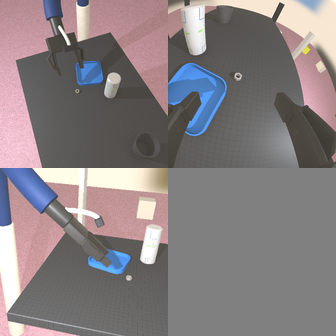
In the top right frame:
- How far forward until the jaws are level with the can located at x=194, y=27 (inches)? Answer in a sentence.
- The approach-axis offset between the TCP and the can located at x=194, y=27 is 2.9in.
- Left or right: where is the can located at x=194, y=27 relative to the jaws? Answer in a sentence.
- To reach the can located at x=194, y=27, the hand has to go left.
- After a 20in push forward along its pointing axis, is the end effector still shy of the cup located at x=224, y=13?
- no
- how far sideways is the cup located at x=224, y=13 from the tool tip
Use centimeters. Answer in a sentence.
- The lateral shift required before the jaws line up with the cup located at x=224, y=13 is 6.8cm left.
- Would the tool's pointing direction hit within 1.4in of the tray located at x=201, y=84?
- no
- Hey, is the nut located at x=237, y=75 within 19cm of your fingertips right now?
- yes
